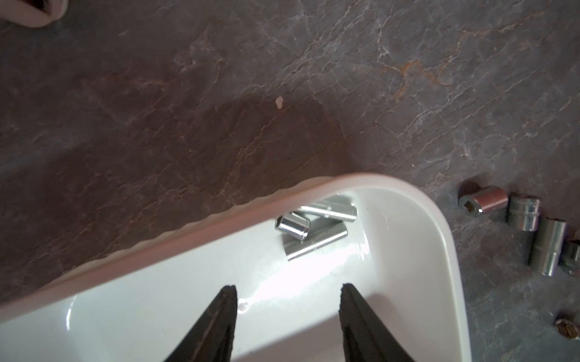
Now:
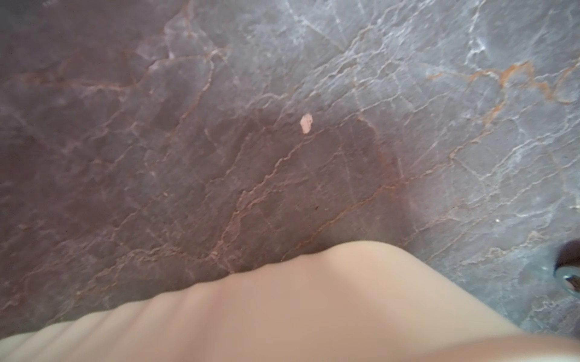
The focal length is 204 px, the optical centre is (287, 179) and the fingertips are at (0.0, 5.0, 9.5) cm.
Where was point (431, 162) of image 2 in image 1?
[362, 126]
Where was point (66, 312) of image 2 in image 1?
[123, 236]
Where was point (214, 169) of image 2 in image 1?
[222, 133]
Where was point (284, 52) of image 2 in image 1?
[263, 58]
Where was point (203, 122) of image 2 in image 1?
[214, 103]
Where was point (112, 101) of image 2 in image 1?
[157, 91]
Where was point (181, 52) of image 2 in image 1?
[200, 60]
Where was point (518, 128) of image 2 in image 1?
[417, 102]
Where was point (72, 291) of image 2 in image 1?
[127, 220]
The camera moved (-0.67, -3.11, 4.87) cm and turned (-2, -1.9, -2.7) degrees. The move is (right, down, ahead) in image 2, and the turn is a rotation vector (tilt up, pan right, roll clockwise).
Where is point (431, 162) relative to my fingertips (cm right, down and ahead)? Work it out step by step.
Match in image 1: (362, 126)
Lens distortion: small
Without the rotation = (362, 126) rotated by (2, 1.9, 2.7) degrees = (373, 121)
Shift in x = 373 - 431 = -58 px
Pixels from centre = 373 - 287 = 86 px
Depth = (focal length * move right - pixels from centre * move ahead) / shift = (204 * (-0.67) - 86 * 4.87) / (-58) = (-136.68 - 418.82) / (-58) = -555.5 / (-58) = 9.6 cm
Right of the camera = (x - centre x) * depth / focal length = (431 - 287) * 9.6 / 204 = 6.8 cm
Down from the camera = (y - centre y) * depth / focal length = (162 - 179) * 9.6 / 204 = -0.8 cm
Offset = (right, down, depth) - fingertips = (6.8, -0.8, 9.6) - (0.0, 5.0, 9.5) = (6.8, -5.8, 0.1) cm
Is that point where the fingertips would close? no
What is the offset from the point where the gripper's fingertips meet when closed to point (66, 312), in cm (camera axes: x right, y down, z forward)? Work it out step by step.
Match in image 1: (123, 236)
Lens distortion: small
Without the rotation = (123, 236) rotated by (2, 1.9, 2.7) degrees = (133, 220)
Shift in y = 220 - 312 = -92 px
Pixels from centre = 220 - 179 = 41 px
Depth = (focal length * move down - pixels from centre * move ahead) / shift = (204 * (-3.11) - 41 * 4.87) / (-92) = (-634.44 - 199.67) / (-92) = -834.11 / (-92) = 9.1 cm
Right of the camera ~ -9.9 cm
Down from the camera ~ 5.6 cm
Offset = (right, down, depth) - fingertips = (-9.9, 5.6, 9.1) - (0.0, 5.0, 9.5) = (-9.9, 0.6, -0.4) cm
Is that point where the fingertips would close? no
